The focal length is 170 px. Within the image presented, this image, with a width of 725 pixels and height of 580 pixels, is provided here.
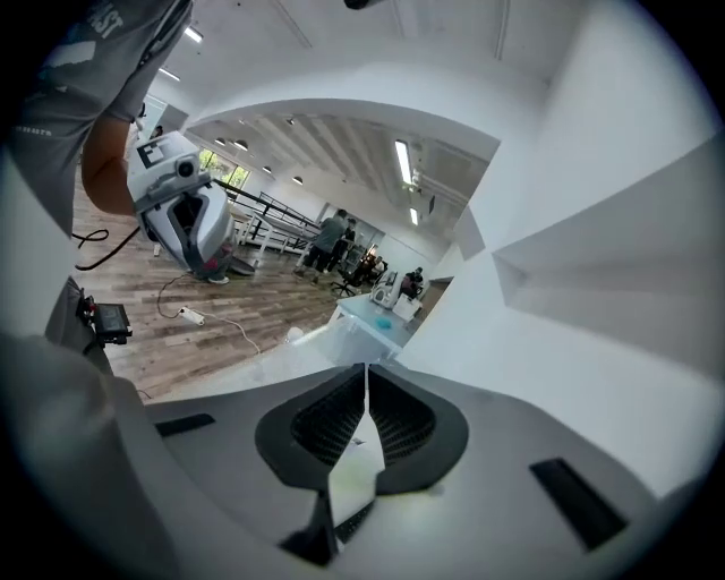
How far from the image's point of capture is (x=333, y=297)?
340.5cm

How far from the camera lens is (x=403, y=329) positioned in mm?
1565

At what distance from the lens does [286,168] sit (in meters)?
4.635

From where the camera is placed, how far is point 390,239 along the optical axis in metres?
4.751

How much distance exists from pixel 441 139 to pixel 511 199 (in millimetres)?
666

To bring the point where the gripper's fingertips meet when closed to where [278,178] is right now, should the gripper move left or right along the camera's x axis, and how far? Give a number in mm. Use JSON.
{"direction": "left", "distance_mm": 2752}

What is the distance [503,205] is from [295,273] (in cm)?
343.0

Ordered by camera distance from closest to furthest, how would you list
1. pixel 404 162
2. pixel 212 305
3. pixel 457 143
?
pixel 457 143 → pixel 212 305 → pixel 404 162

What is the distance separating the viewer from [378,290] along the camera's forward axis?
1.800 metres

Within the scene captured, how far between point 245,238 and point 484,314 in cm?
384.7

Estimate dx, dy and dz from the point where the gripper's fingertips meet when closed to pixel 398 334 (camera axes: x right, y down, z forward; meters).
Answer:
(0.287, 0.361, 1.263)

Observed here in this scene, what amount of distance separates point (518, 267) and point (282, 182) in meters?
6.093

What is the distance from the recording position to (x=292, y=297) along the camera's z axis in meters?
2.474

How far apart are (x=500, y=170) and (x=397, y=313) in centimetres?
156.9

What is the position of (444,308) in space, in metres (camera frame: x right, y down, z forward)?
(0.425, 0.128, 0.856)

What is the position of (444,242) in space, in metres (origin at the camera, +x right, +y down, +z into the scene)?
(2.290, -1.184, 4.565)

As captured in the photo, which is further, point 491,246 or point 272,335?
point 272,335

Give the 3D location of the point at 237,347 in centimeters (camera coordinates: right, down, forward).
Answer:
(-104.0, 51.5, 117.8)

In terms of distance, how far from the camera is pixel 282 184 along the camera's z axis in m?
4.679

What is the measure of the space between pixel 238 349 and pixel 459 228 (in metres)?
1.784

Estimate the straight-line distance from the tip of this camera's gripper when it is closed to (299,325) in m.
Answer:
2.060

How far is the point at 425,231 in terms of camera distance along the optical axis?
4.611 meters

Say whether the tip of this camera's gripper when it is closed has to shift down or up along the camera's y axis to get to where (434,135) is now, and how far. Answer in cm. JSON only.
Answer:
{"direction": "up", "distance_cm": 100.7}

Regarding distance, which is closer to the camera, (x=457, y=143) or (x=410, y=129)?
(x=457, y=143)

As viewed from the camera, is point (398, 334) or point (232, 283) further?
point (232, 283)

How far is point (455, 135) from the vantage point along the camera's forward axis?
74.8 centimetres

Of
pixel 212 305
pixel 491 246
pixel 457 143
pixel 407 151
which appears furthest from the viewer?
pixel 407 151
